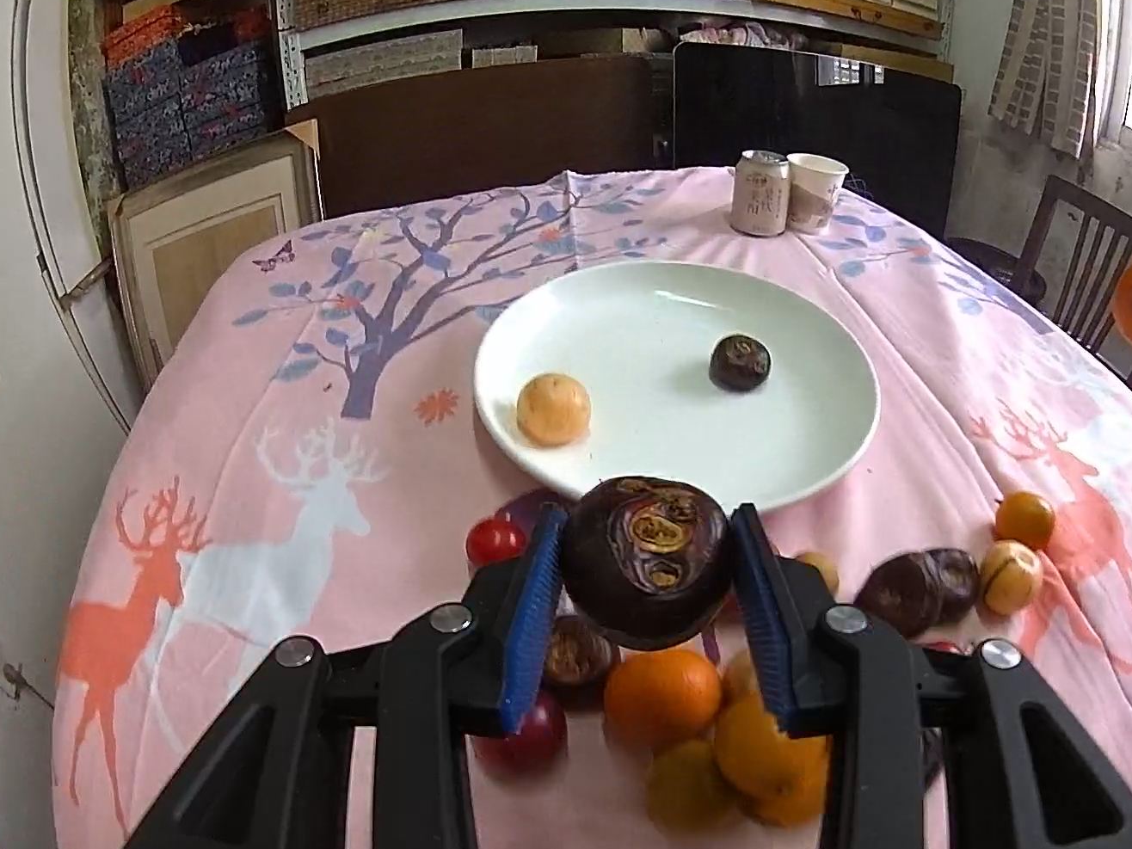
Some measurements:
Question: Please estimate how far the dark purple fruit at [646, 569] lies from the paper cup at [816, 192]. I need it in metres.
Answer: Just about 0.559m.

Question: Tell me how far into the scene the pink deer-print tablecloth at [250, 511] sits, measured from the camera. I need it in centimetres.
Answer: Around 24.9cm.

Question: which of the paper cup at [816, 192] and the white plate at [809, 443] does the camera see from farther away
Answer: The paper cup, by depth.

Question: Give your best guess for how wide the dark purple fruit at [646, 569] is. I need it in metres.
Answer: I'd say 0.036m.

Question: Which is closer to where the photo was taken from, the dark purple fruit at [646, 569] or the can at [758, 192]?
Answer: The nearer one is the dark purple fruit.

